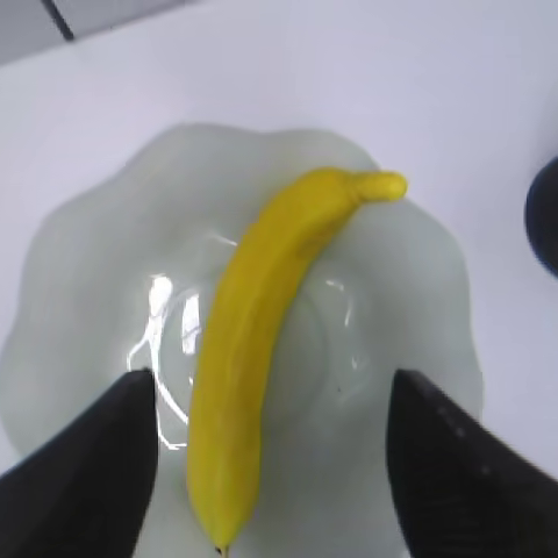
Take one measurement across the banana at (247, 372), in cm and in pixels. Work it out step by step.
Actual size ≈ 17.8 cm
Edge pixels: (189, 492), (345, 170)
Apparent size = √((345 - 189)² + (492 - 170)²) = 358 px
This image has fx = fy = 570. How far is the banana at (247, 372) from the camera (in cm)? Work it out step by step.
Depth = focal length × actual size / apparent size = 570 × 17.8 / 358 = 28.3 cm
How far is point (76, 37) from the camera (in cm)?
31.5
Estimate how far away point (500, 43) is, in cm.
33.9
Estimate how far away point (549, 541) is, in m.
0.064
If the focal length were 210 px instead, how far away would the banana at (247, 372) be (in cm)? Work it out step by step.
Depth = focal length × actual size / apparent size = 210 × 17.8 / 358 = 10.4 cm
